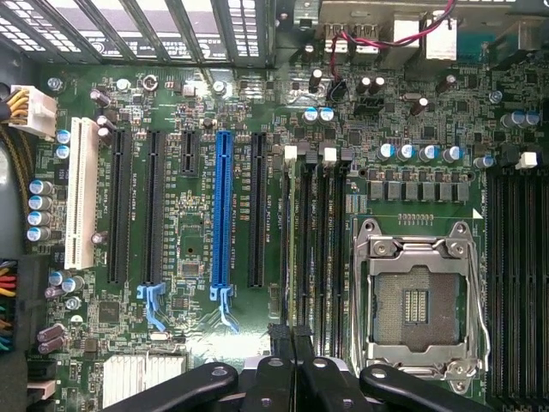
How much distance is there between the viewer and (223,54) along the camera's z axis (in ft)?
0.633

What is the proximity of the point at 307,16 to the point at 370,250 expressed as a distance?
0.135m

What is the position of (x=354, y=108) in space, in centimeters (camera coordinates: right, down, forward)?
(4.9, -6.2, 20.5)

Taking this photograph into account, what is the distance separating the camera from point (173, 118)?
0.673 feet

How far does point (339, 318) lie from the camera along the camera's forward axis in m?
0.200

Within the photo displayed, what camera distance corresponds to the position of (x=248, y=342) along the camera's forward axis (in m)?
0.200

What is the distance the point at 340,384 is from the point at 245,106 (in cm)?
16.1

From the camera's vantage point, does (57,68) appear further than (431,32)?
Yes

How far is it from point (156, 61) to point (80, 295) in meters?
0.148

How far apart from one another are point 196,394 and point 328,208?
134 millimetres

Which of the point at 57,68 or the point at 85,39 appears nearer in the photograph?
the point at 85,39

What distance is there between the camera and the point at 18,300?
0.580 ft

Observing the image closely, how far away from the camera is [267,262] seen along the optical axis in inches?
7.95

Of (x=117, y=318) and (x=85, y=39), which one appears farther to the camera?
(x=117, y=318)

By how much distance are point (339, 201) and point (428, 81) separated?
3.68 inches

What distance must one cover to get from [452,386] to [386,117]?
6.56 inches

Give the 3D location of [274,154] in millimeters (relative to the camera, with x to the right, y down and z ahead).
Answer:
(0, -34, 205)

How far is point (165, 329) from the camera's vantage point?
19.1cm

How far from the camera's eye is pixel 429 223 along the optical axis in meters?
0.204

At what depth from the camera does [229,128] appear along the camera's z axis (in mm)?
205

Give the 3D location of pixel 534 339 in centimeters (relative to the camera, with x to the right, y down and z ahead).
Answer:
(15.6, 7.8, 20.0)
